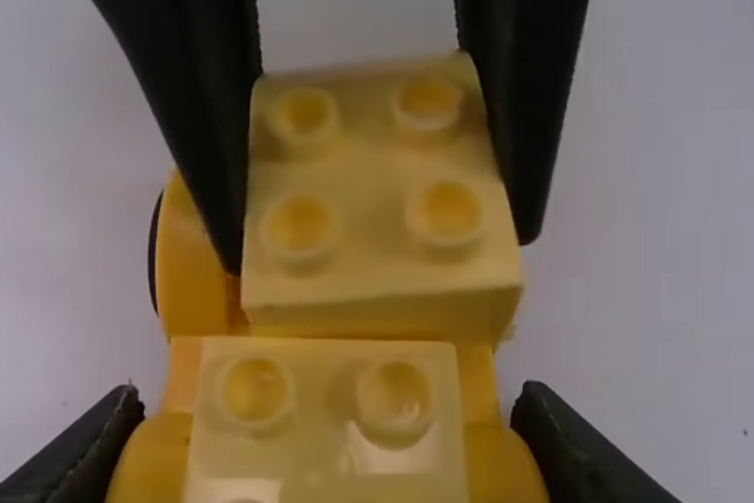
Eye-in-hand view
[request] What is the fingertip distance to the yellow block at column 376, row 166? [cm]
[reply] 4.6 centimetres
